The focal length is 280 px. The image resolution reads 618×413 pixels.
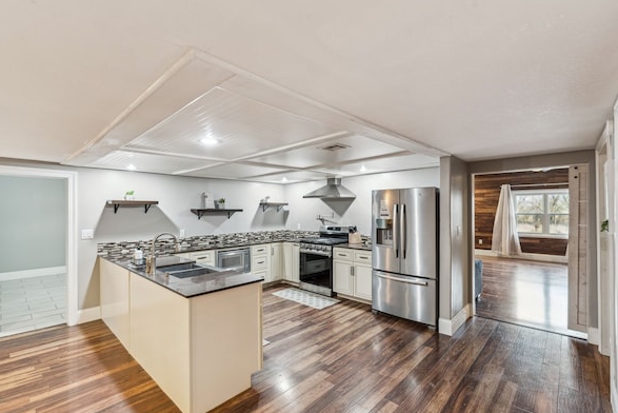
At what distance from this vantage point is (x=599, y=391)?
2.30m

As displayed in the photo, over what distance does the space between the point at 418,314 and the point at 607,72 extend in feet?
10.2

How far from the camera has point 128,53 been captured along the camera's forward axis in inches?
48.3

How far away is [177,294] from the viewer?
2.15m

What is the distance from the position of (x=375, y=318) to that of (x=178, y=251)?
3.25 metres

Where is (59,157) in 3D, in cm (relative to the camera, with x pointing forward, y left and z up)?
(351, 303, 59)

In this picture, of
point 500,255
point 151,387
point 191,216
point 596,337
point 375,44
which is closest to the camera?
point 375,44

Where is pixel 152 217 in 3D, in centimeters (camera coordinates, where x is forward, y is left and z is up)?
(489, 268, -19)

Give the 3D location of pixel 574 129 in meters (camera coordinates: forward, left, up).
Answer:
(2.38, -2.26, 0.66)

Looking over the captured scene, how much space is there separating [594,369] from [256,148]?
401cm

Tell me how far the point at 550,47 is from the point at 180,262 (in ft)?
11.8

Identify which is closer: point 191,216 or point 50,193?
point 191,216

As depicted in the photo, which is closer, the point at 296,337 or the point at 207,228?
the point at 296,337

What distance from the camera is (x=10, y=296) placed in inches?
199

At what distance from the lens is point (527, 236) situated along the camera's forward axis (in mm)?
8062

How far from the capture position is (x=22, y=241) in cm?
638

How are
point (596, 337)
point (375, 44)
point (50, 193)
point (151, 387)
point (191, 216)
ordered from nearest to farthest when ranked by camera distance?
point (375, 44) → point (151, 387) → point (596, 337) → point (191, 216) → point (50, 193)

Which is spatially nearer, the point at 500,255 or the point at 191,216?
the point at 191,216

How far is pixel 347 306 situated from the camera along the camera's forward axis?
451 centimetres

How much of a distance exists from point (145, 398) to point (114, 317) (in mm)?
1619

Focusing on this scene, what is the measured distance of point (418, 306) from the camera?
3696 mm

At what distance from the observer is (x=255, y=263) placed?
5.53 m

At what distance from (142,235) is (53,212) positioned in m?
3.87
